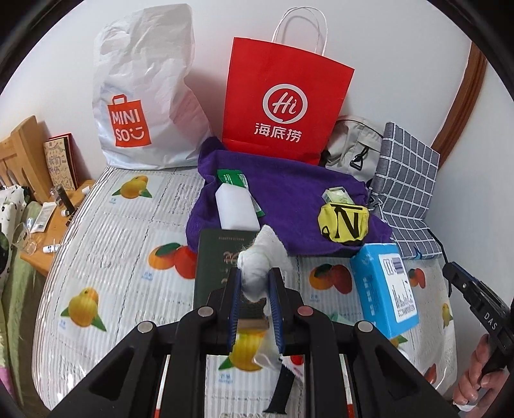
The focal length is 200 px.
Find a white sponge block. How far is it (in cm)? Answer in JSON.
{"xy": [236, 211], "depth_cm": 28.4}
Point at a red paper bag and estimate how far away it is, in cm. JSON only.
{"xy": [286, 95], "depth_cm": 30.6}
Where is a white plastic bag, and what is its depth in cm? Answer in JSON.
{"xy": [152, 123], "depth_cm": 26.0}
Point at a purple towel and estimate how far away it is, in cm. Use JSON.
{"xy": [288, 189], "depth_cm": 39.9}
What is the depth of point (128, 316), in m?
0.20
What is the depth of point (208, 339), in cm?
6.6
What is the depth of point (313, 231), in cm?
34.2
